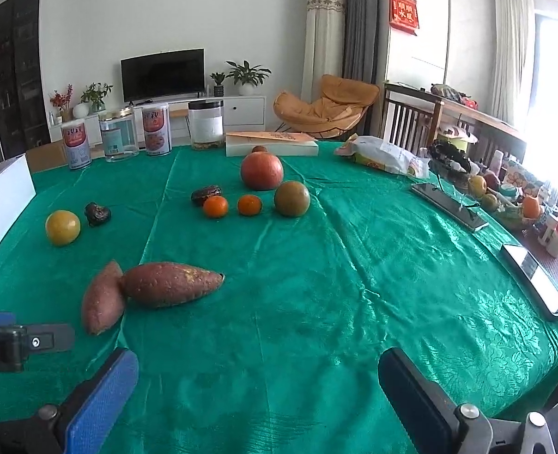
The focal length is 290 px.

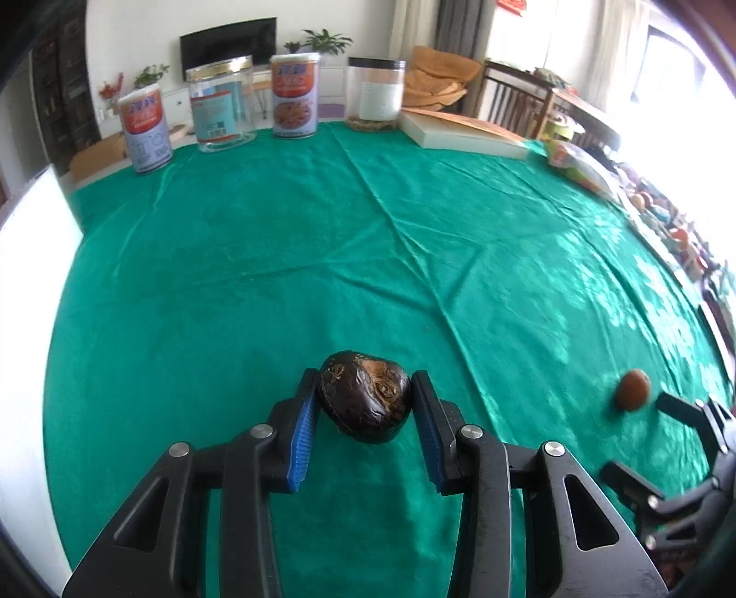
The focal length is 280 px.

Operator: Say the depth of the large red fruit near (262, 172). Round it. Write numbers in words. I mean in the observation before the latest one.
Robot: Seventeen inches.
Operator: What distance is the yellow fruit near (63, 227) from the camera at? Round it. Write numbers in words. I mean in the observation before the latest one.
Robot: Eleven inches.
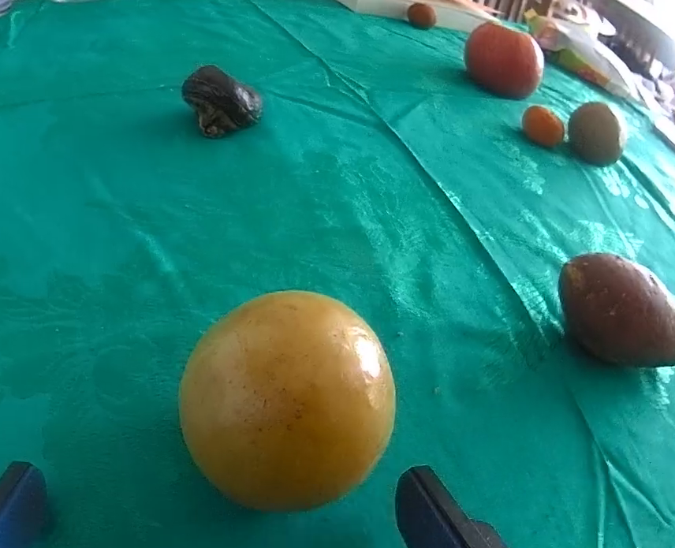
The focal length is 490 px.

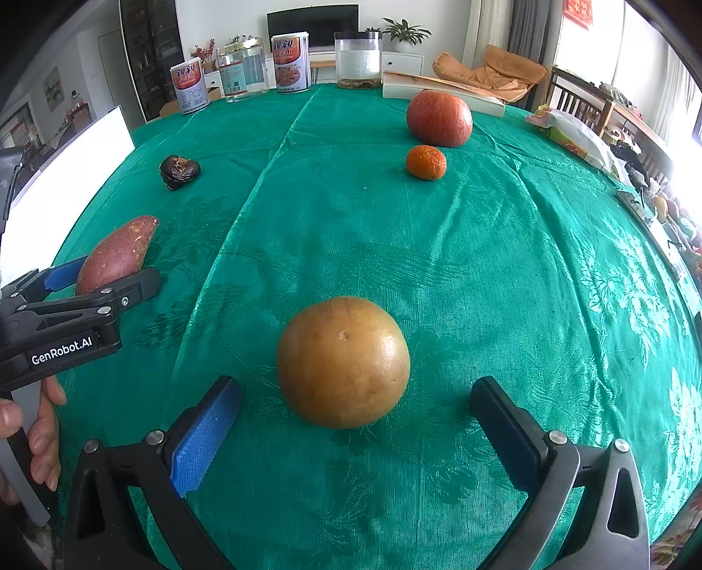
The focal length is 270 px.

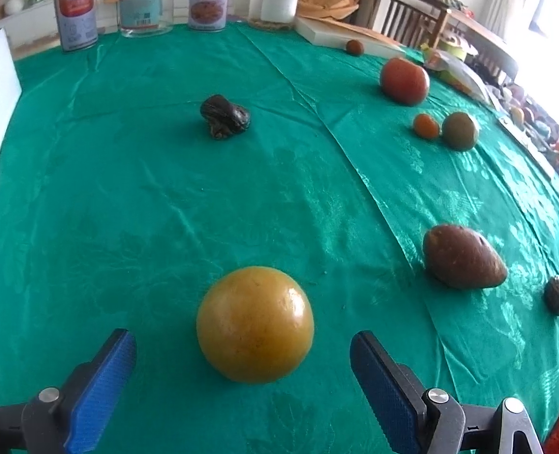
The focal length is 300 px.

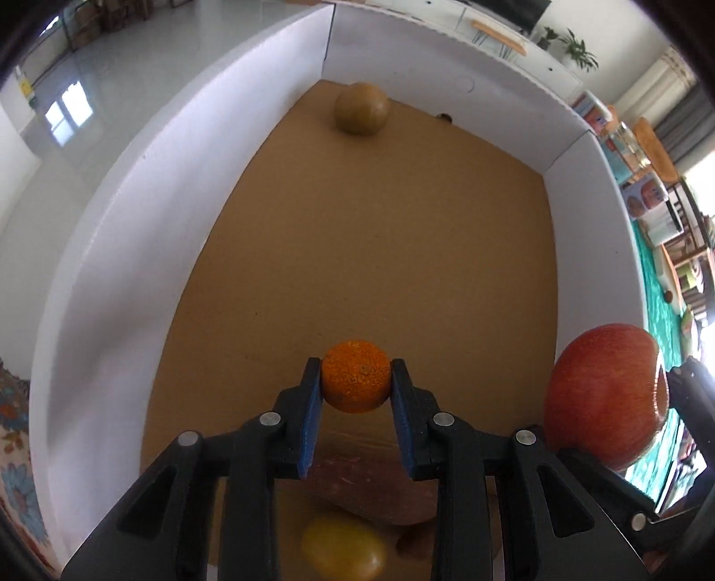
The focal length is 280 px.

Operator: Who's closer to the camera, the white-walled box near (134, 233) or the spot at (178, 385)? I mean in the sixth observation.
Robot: The white-walled box near (134, 233).
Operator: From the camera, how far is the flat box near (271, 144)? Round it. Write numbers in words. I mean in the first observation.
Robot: Twenty-four inches.
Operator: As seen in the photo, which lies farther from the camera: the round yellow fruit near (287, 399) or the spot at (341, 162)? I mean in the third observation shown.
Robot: The spot at (341, 162).
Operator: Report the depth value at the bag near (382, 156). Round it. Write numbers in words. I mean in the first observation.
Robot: Twenty-three inches.
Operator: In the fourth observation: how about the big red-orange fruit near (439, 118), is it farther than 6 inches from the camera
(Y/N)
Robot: Y.
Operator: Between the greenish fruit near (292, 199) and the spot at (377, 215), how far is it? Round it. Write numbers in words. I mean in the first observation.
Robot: Five inches.
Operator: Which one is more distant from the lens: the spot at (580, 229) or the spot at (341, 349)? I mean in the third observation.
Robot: The spot at (580, 229).
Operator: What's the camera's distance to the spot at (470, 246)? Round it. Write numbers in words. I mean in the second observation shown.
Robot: Eight inches.
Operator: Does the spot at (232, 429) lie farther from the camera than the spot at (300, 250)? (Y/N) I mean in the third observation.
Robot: N.
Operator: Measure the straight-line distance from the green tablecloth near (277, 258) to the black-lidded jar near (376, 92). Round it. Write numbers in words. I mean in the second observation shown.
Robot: Twelve inches.
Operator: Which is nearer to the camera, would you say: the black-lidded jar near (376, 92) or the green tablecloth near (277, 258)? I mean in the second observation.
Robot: The green tablecloth.
